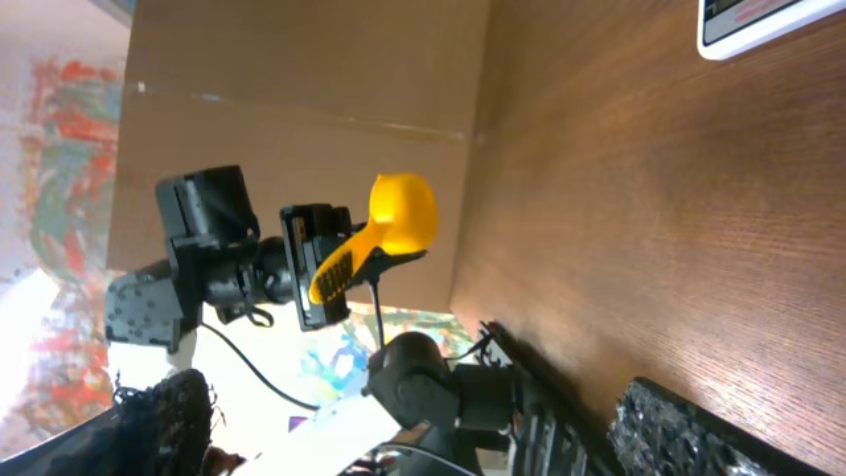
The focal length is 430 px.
Q1. In the gripper's frame, what is the left/right and up/down move toward the scale @ (742,24)?
A1. right by 162 mm and up by 80 mm

Q2. To get my fingers lined up with the yellow plastic scoop @ (401,229), which way and how far do I move sideways?
A2. left by 15 mm

Q3. Going 100 mm along the direction the fingers point: short of the yellow plastic scoop @ (401,229) still?
A3. yes

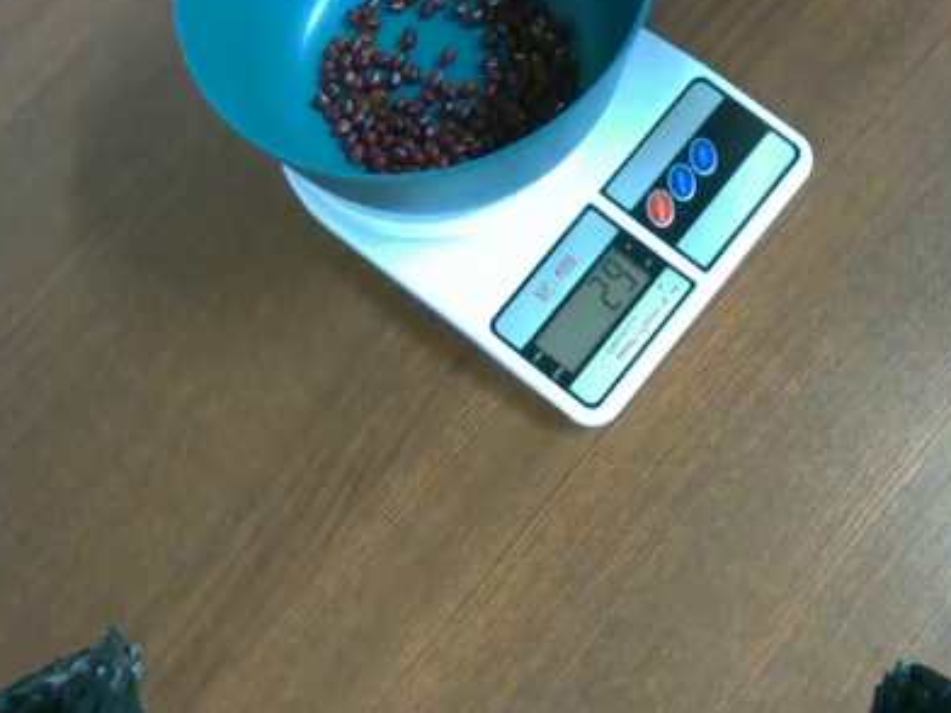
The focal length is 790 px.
Q4. To get my fingers lined up with the display @ (617,282), which way and how far do I move sideways?
A4. right by 40 mm

Q5. Going 100 mm along the direction the fingers point: short of the display @ (617,282) still?
A5. yes

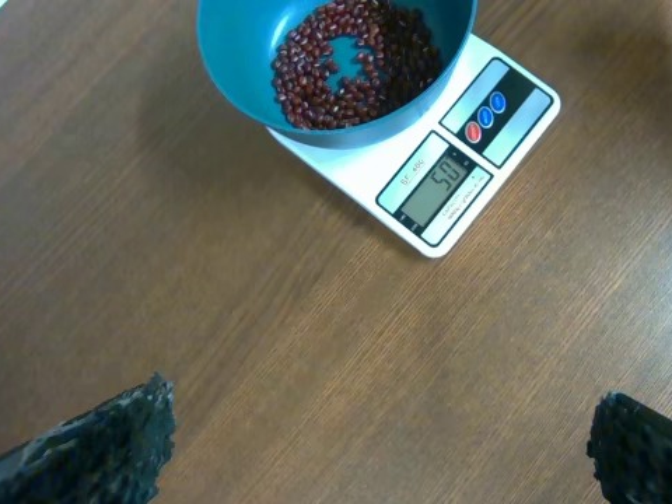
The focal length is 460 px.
Q6. To get my fingers lined up with the display @ (447,175), which way and how far do I move sideways?
A6. right by 41 mm

Q7. Going 400 mm along the direction the fingers point: short of the display @ (447,175) still?
A7. no

